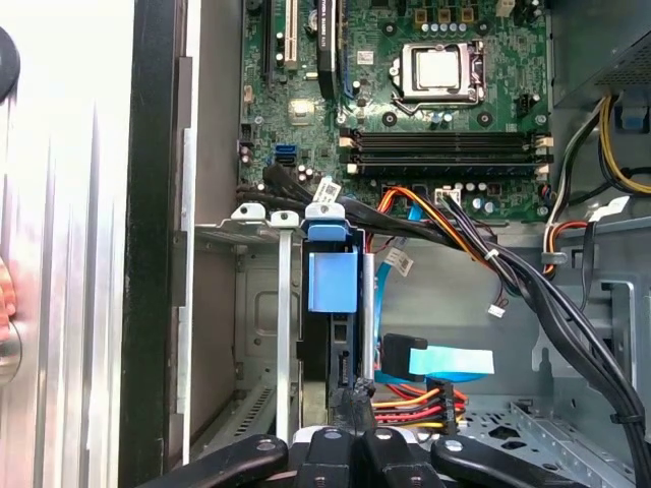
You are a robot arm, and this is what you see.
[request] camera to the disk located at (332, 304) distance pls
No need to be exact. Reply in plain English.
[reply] Measured from the camera, the disk located at (332, 304) is 0.18m away.
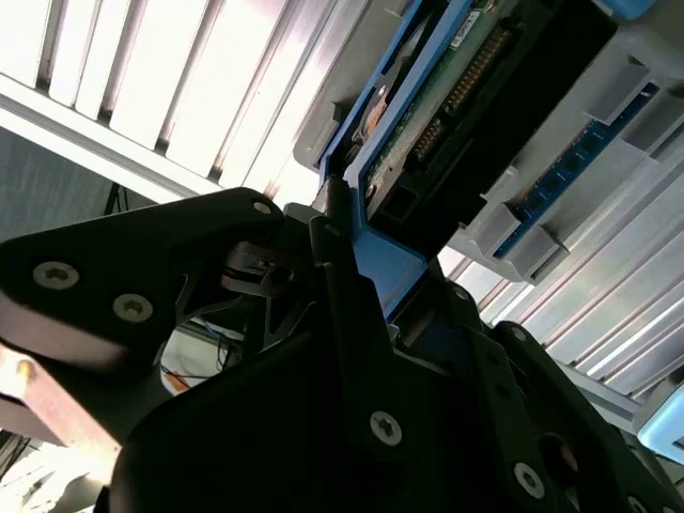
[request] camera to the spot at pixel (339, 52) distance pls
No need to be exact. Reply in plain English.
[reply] Measured from the camera, the spot at pixel (339, 52) is 0.26m away.
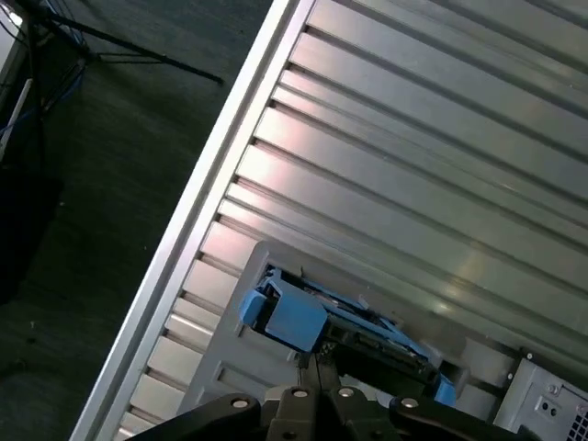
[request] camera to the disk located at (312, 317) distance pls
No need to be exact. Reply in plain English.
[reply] Measured from the camera, the disk located at (312, 317) is 0.19m away.
